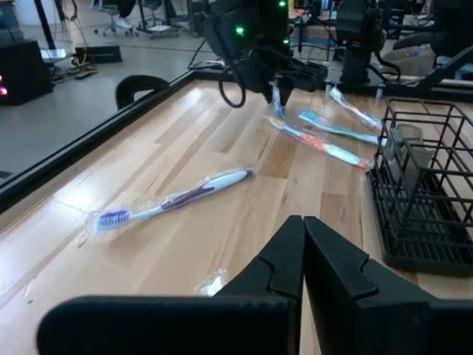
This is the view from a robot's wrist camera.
Prompt: Left or right: which way must the jaws travel to line up with the blue-bristled toothbrush at x=111, y=220?
[A] right
[B] left
Response: B

Prompt: What forward distance along the approach axis separates the fingertips from the blue-bristled toothbrush at x=111, y=220?
[A] 11 centimetres
[B] 28 centimetres
[C] 17 centimetres
[D] 46 centimetres
Response: C

